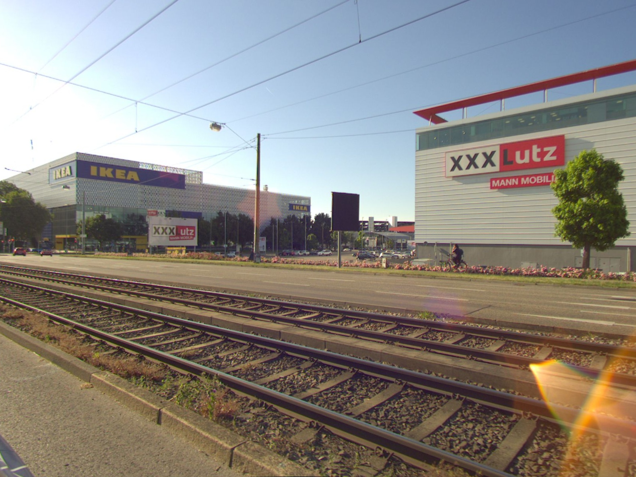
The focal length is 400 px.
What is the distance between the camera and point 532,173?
6333 cm

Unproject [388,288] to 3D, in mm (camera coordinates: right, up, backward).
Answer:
(2694, -1881, -15377)

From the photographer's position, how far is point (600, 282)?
18.1 m

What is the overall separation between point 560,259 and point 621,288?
166ft

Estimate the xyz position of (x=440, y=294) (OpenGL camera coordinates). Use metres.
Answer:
(4.17, -1.86, -13.73)

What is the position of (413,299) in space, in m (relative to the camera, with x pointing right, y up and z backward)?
(2.97, -1.83, -12.43)

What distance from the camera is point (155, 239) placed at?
5791 centimetres

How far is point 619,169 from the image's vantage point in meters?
22.1

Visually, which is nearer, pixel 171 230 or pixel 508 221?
pixel 171 230

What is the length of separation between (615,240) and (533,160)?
4571 cm

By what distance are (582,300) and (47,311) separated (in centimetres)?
1504

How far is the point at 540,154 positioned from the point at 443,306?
61361mm

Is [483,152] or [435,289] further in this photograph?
[483,152]

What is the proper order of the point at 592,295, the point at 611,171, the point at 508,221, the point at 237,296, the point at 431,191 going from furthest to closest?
the point at 431,191
the point at 508,221
the point at 611,171
the point at 592,295
the point at 237,296

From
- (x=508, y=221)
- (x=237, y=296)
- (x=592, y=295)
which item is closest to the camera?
(x=237, y=296)

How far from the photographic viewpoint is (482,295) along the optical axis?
1378 cm

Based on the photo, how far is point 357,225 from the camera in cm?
2936

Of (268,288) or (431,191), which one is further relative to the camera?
(431,191)

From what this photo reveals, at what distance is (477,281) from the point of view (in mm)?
20539

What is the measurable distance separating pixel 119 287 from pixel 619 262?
6425 cm

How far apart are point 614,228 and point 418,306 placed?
656 inches

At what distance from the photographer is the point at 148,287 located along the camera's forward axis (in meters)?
14.6

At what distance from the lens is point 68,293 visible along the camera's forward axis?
43.3ft
